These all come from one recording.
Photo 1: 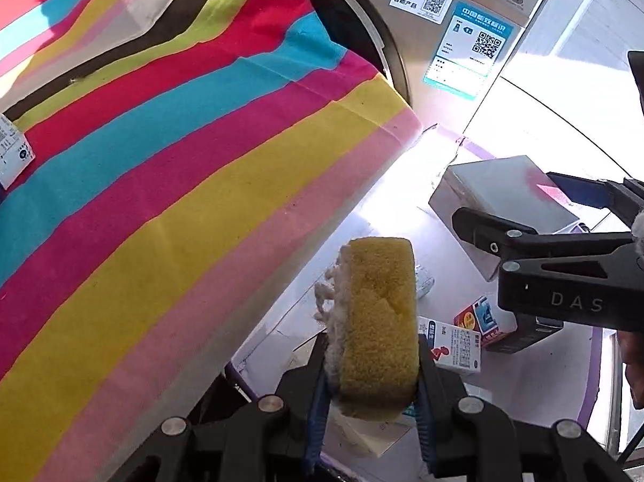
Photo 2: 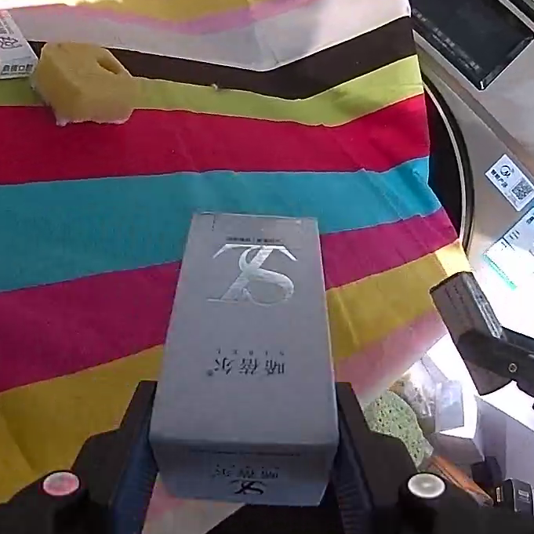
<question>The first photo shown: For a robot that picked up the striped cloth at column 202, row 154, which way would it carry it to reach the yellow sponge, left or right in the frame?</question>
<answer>Right.</answer>
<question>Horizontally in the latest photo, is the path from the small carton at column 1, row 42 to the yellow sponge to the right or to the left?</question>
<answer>Right.</answer>
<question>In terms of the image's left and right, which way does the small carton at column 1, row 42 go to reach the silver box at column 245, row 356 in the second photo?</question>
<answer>Right.</answer>
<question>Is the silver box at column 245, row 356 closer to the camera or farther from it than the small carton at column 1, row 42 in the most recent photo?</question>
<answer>Closer.</answer>
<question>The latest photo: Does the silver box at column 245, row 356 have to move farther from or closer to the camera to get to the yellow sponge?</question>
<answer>Farther.</answer>
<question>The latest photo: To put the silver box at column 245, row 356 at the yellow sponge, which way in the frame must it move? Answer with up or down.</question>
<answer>Up.</answer>
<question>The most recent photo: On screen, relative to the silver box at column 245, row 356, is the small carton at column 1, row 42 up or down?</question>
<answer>Up.</answer>
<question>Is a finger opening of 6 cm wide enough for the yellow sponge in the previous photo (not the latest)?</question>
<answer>Yep.</answer>
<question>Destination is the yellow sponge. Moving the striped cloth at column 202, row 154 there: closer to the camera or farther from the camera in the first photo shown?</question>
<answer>Closer.</answer>
